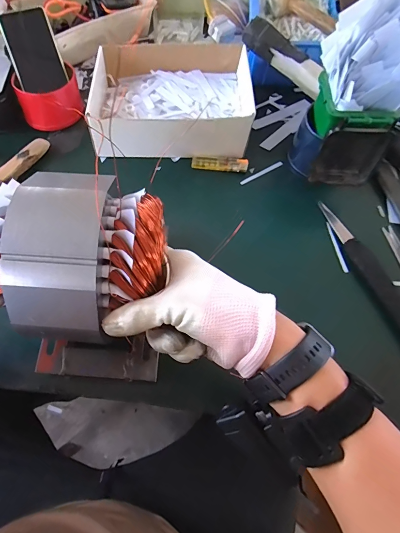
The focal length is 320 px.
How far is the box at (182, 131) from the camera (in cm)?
52.0
